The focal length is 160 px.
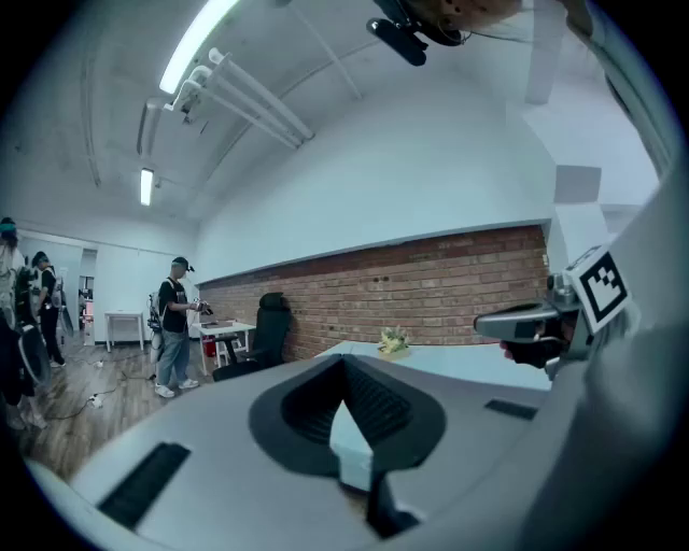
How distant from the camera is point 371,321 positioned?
1.090 metres

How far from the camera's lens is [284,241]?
1.442 meters

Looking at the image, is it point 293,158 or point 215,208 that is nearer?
point 293,158

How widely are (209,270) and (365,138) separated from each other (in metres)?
3.278

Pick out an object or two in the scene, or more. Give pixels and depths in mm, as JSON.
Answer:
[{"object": "black chair", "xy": [268, 323], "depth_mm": 1448}]

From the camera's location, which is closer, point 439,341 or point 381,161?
point 439,341

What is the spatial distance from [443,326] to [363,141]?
149.0cm

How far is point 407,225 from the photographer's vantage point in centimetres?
89.6

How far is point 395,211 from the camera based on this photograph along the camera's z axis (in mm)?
937

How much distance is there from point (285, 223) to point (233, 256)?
1172 millimetres

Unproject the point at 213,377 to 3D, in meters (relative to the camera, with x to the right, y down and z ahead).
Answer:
(-1.069, 0.851, 0.996)

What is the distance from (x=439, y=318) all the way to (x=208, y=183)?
154.91 inches

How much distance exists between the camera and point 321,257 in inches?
53.92

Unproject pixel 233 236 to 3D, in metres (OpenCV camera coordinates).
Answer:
(-1.622, -0.569, 2.098)

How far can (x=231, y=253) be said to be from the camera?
2051mm

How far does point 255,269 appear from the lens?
5.711 ft

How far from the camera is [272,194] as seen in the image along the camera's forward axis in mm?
1656

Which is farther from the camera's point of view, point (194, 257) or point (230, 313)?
point (194, 257)
